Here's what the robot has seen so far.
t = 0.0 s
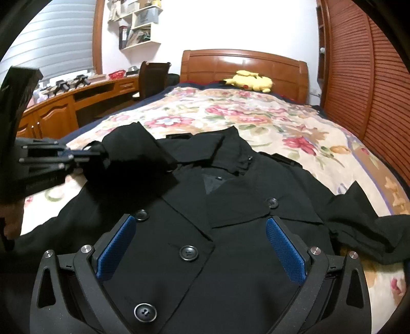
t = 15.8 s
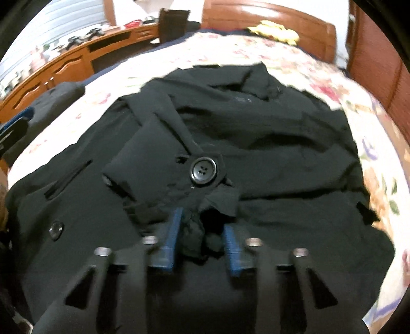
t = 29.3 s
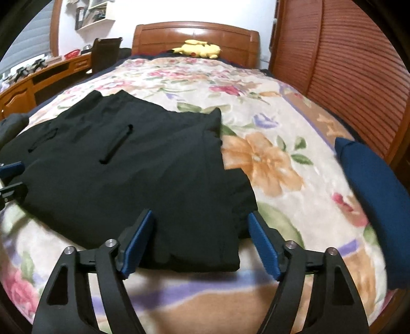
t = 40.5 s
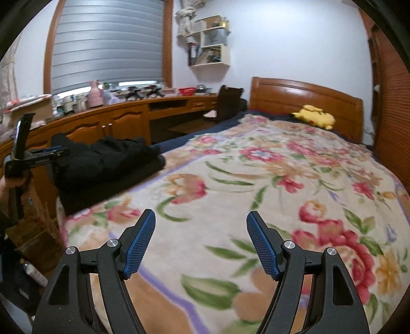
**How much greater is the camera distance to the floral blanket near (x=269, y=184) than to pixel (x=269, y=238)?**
The range offset of the floral blanket near (x=269, y=184) beyond pixel (x=269, y=238) is 15 inches.

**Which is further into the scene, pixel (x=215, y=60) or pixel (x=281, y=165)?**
For pixel (x=215, y=60) versus pixel (x=281, y=165), the deeper object is pixel (x=215, y=60).

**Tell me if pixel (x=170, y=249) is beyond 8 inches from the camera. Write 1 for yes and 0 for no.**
1

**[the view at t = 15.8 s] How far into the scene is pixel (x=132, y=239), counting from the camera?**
Measured from the camera, pixel (x=132, y=239) is 5 inches away.

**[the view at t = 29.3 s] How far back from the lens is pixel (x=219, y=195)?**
Pixel (x=219, y=195) appears at a camera distance of 5 inches.

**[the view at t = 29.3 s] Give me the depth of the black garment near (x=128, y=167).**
From the lens, the black garment near (x=128, y=167) is about 6 inches away.

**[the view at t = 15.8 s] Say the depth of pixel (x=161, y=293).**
The z-distance from the camera to pixel (x=161, y=293) is 3 inches.

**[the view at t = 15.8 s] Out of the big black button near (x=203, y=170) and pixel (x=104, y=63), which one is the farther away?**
Of the big black button near (x=203, y=170) and pixel (x=104, y=63), the more remote from the camera is pixel (x=104, y=63).

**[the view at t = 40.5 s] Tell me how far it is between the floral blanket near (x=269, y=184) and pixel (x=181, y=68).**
The segment joining the floral blanket near (x=269, y=184) and pixel (x=181, y=68) has a length of 81 inches.

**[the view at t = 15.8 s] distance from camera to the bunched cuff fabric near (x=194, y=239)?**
The bunched cuff fabric near (x=194, y=239) is at a depth of 4 inches.

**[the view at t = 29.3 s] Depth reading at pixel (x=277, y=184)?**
Measured from the camera, pixel (x=277, y=184) is 8 inches away.

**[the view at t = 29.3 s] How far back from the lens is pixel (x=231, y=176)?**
Judging by eye, pixel (x=231, y=176) is 6 inches from the camera.

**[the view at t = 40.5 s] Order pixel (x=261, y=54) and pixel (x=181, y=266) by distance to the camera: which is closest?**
Measured from the camera, the closer of pixel (x=261, y=54) and pixel (x=181, y=266) is pixel (x=181, y=266).

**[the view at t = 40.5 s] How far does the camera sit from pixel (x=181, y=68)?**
From where the picture was taken, pixel (x=181, y=68) is about 73 inches away.

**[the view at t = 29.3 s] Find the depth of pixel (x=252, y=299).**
The camera's distance to pixel (x=252, y=299) comes out to 4 inches.

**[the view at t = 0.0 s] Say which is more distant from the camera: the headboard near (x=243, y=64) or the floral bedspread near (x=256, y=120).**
Comparing the headboard near (x=243, y=64) with the floral bedspread near (x=256, y=120), the object at greater depth is the headboard.

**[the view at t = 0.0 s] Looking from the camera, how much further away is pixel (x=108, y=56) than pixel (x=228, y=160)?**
Pixel (x=108, y=56) is farther from the camera than pixel (x=228, y=160) by 40 inches.

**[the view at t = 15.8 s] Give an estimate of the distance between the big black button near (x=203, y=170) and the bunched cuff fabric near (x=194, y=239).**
The straight-line distance between the big black button near (x=203, y=170) and the bunched cuff fabric near (x=194, y=239) is 2 inches.

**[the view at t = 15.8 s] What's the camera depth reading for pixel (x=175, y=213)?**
The scene depth at pixel (x=175, y=213) is 4 inches.

